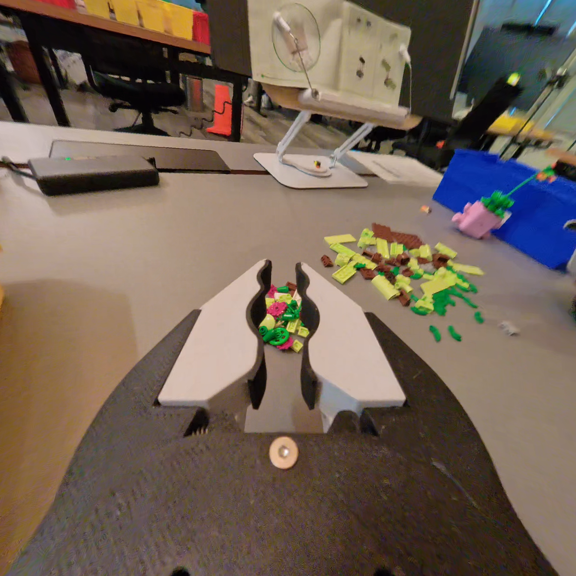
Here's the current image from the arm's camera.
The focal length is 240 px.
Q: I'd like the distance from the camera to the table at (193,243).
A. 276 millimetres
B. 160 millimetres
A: A
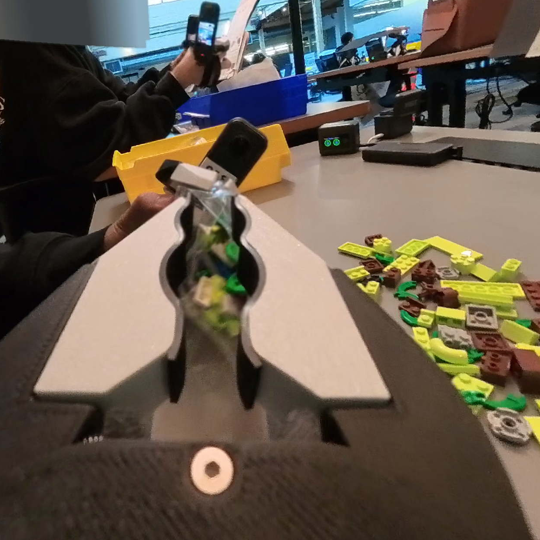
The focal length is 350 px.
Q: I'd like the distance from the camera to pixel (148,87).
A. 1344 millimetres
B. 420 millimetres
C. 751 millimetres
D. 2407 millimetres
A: C
